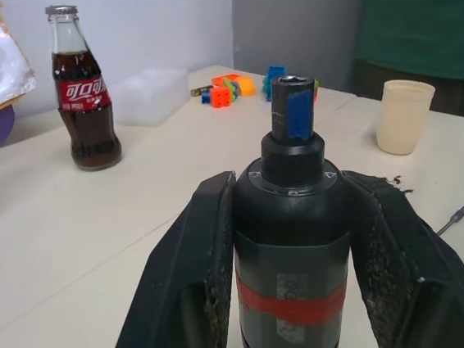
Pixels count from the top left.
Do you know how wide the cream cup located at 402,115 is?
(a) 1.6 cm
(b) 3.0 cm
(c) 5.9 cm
c
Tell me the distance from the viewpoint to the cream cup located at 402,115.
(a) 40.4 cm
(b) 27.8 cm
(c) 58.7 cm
a
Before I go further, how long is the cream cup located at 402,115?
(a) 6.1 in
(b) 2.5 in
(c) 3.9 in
c
